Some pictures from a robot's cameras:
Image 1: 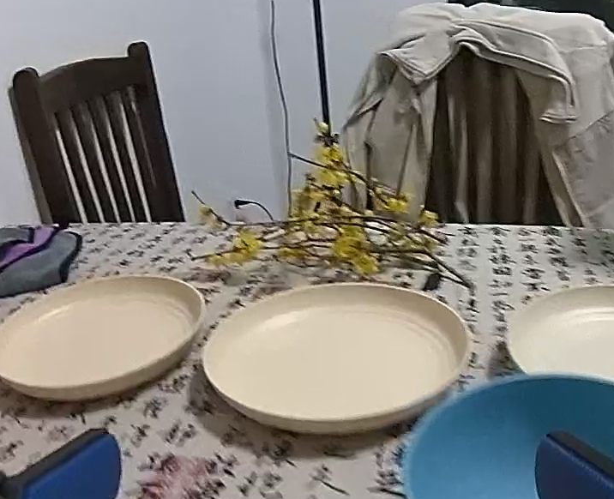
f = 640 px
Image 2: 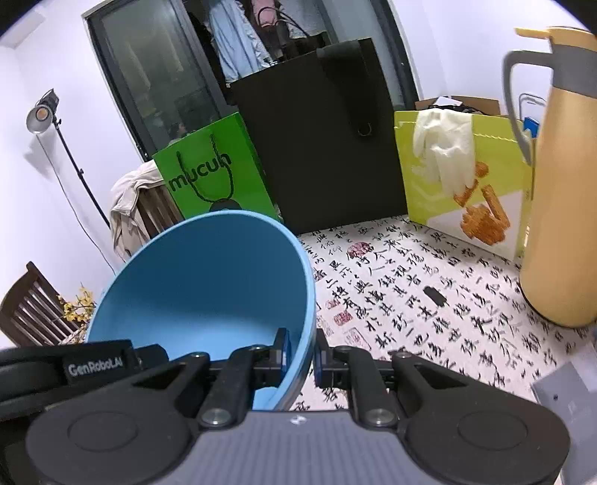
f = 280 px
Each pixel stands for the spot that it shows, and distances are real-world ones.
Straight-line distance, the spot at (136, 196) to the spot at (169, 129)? around 3.1 feet
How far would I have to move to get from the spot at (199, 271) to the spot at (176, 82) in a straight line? around 6.7 feet
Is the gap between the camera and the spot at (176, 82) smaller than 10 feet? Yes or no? yes
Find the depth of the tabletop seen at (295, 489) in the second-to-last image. around 1.2 feet
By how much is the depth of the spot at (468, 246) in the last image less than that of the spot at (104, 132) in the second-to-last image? 2.7 feet
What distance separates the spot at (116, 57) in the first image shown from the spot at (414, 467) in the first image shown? around 3.8 feet
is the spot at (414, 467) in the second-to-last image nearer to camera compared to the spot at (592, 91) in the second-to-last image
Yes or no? yes
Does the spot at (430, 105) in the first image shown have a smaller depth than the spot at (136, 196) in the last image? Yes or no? no
